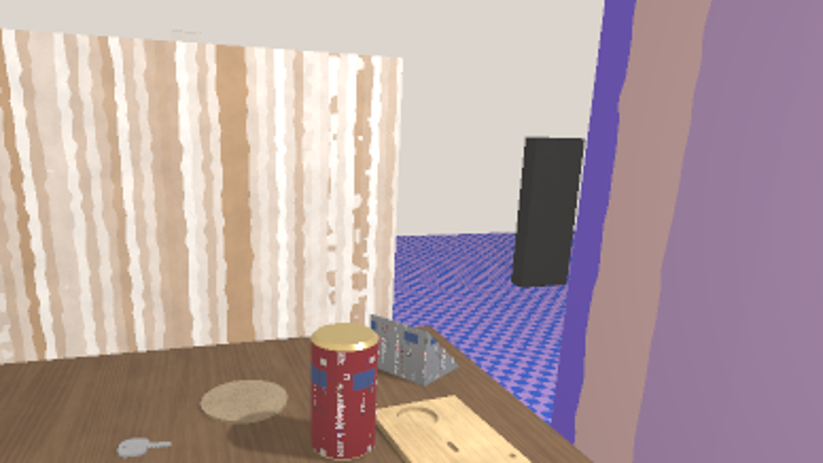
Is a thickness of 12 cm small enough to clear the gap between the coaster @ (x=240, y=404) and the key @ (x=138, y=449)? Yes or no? no
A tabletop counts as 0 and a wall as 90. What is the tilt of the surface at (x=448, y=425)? around 2 deg
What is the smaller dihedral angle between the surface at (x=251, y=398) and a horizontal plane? around 0 deg
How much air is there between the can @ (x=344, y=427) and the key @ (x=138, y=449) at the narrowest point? around 14 cm
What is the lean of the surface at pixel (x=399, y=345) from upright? around 0 deg
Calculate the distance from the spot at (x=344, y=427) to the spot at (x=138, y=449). around 21 cm
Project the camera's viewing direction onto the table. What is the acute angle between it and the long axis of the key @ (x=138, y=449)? around 73 deg
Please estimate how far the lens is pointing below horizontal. around 10 deg
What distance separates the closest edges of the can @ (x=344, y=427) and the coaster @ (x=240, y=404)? around 6 cm
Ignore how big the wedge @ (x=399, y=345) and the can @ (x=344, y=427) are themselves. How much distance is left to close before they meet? around 13 cm
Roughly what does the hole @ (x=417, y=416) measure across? around 5 cm
